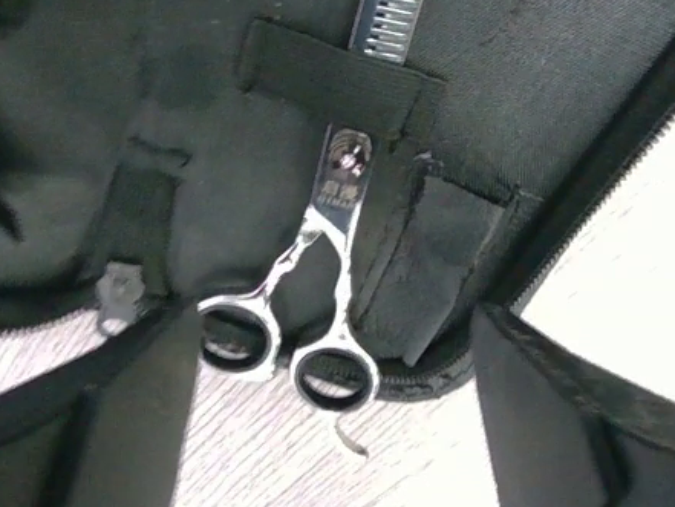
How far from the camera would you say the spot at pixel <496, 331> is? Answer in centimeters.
Maybe 12.2 cm.
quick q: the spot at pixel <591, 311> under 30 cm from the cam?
Yep
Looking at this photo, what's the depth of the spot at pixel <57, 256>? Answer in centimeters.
Maybe 16.3 cm.
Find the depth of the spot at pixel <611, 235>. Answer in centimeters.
Roughly 16.8 cm.
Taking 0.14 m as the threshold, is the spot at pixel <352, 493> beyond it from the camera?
Yep
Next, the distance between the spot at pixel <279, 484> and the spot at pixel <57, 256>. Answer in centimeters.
They're about 11.7 cm apart.
